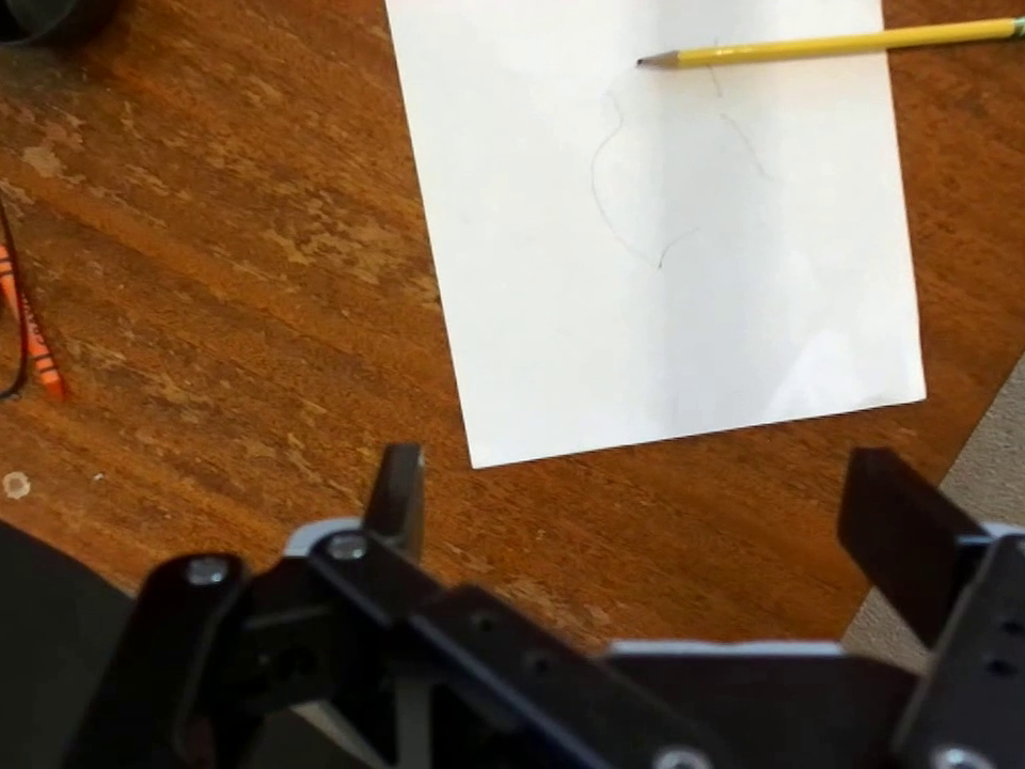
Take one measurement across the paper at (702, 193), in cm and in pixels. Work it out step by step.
Real span ~ 21.7 cm
Edge pixels: (430, 235), (900, 163)
Span in the image = sqrt((900 - 430)**2 + (235 - 163)**2) = 475 px
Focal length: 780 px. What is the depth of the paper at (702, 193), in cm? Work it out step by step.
Distance = focal length * real span / span in the image = 780 * 21.7 / 475 = 35.6 cm
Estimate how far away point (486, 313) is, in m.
0.382
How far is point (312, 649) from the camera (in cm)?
11.5
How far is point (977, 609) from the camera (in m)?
0.094
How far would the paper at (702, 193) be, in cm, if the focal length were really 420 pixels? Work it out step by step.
Distance = focal length * real span / span in the image = 420 * 21.7 / 475 = 19.2 cm
